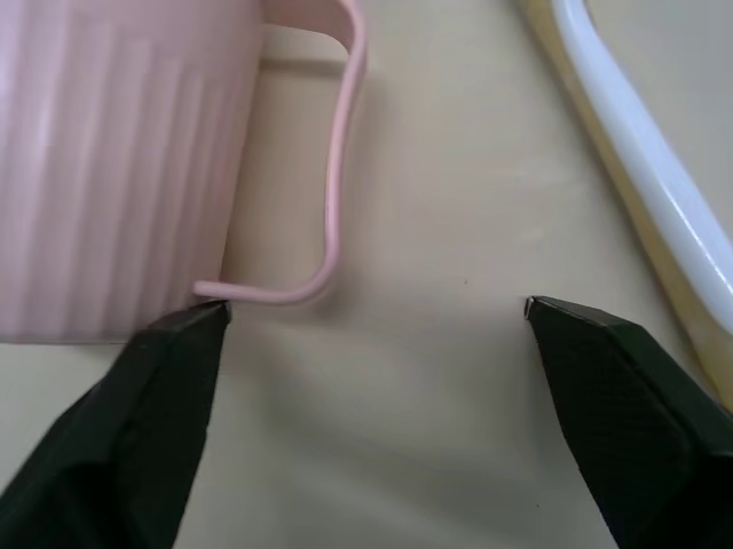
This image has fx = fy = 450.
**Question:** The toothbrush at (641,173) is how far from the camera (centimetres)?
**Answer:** approx. 9 cm

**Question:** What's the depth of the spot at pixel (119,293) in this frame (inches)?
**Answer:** approx. 3 in

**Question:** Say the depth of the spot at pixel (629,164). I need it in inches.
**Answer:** approx. 4 in

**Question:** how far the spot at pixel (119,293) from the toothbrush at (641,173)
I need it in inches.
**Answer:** approx. 4 in

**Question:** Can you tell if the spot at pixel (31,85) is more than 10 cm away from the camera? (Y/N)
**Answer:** N

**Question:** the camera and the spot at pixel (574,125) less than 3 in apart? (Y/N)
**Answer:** N

